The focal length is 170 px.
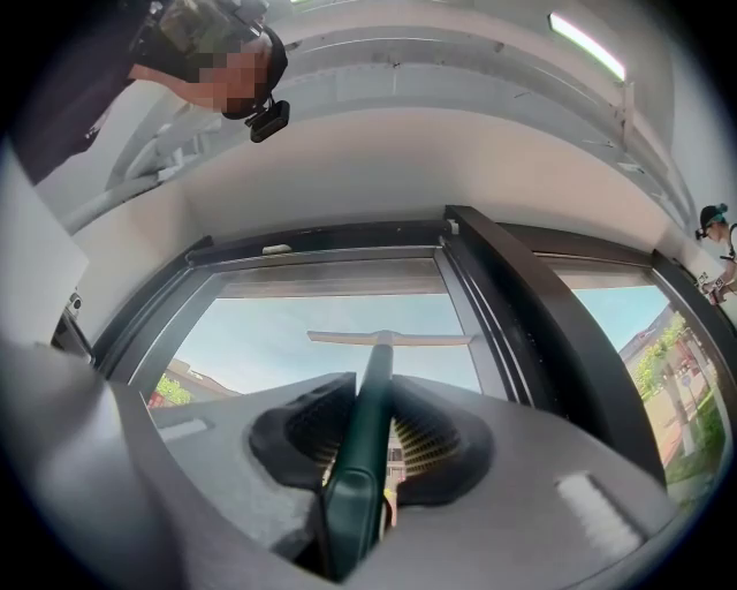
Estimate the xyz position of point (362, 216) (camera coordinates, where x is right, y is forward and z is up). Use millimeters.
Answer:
(-33, 456, 211)

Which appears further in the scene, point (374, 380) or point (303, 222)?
point (303, 222)

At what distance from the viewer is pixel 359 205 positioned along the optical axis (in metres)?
0.437

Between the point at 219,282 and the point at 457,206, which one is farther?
the point at 219,282

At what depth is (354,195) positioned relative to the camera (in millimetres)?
419

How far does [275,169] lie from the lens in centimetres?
37.2

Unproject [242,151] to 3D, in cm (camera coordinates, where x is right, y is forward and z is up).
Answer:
(-35.9, 32.9, 38.5)

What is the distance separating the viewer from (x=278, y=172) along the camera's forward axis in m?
0.377

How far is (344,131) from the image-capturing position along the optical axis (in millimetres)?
317

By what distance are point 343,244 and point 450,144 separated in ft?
1.151

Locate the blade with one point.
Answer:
(389, 340)

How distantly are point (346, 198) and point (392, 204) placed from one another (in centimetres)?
12.3

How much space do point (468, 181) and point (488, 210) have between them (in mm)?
105

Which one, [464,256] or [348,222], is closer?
[464,256]

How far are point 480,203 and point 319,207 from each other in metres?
0.444

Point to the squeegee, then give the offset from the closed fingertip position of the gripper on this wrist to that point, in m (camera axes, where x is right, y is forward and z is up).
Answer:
(370, 403), offset (0.005, -0.011, -0.014)

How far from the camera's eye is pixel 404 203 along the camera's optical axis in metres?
0.426

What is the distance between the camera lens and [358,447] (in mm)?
70

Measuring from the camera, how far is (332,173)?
0.383 m
